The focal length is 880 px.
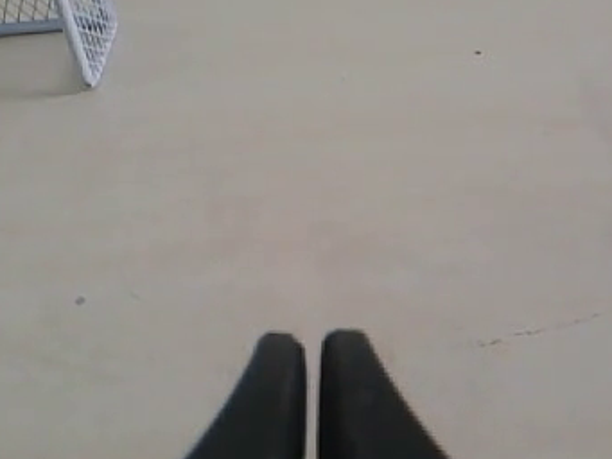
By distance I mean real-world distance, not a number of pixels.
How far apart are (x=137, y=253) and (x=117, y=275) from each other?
0.014m

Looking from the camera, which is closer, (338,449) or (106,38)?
(338,449)

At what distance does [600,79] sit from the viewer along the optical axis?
466mm

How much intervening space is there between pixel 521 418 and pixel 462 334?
4.3 cm

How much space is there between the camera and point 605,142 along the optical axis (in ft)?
1.388

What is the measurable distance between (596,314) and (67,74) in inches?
13.75

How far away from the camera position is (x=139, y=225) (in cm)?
41.7

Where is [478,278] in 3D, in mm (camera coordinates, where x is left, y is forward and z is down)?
(-70, 363, 20)

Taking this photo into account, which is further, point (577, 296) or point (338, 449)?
point (577, 296)

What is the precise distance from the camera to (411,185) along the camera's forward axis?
41.5 centimetres

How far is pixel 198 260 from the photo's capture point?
393mm

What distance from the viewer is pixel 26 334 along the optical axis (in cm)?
37.1

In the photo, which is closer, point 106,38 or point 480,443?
point 480,443

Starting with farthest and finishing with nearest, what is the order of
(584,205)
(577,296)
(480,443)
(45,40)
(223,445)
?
(45,40), (584,205), (577,296), (480,443), (223,445)

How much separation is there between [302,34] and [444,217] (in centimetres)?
20.1

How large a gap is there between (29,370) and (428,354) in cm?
15.5

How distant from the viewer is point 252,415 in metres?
0.093

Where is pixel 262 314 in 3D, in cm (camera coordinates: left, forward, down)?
(1.7, 36.2, 3.4)

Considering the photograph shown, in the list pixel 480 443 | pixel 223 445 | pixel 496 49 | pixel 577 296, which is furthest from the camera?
pixel 496 49

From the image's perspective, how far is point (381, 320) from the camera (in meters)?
0.351

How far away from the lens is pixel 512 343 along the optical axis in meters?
0.335

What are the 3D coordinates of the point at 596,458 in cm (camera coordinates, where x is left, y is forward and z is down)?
(-9.4, 29.5, 7.4)

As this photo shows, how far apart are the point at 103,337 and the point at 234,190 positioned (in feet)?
0.332
